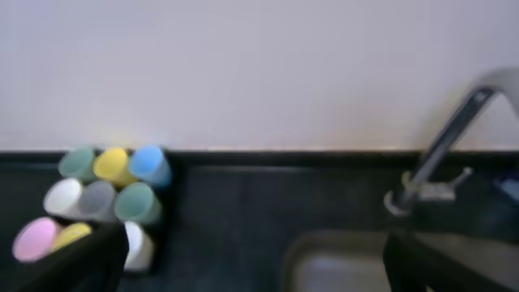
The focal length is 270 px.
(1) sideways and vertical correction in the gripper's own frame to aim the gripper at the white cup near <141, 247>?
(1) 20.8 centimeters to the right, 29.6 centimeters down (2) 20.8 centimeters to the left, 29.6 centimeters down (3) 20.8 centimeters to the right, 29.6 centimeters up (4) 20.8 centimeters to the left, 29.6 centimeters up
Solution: 2
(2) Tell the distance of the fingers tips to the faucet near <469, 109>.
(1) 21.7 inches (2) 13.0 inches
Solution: 2
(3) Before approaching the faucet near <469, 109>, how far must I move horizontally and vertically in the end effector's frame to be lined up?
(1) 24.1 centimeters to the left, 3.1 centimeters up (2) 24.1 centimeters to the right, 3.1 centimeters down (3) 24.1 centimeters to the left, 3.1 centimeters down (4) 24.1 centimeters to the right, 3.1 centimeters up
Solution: 2
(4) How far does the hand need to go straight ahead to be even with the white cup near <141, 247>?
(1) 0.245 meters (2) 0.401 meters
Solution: 1
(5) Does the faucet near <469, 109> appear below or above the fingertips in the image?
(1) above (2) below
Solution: 1
